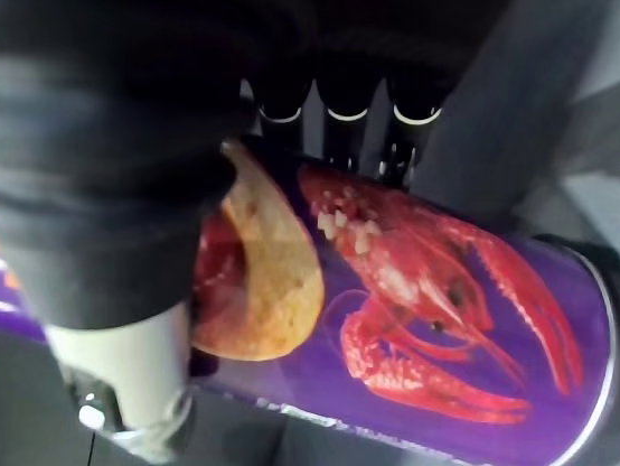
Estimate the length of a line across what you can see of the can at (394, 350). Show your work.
True size: about 6.7 cm
Edge pixels: (367, 437), (439, 208)
Apparent size = sqrt((439 - 367)^2 + (437 - 208)^2) = 240 px
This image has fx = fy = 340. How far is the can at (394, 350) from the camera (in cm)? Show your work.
Depth = focal length * true size / apparent size = 340 * 6.7 / 240 = 9.5 cm
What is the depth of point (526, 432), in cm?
9.0
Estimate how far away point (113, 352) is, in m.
0.063
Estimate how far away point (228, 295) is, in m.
0.083
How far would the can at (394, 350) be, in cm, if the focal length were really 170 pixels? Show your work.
Depth = focal length * true size / apparent size = 170 * 6.7 / 240 = 4.7 cm
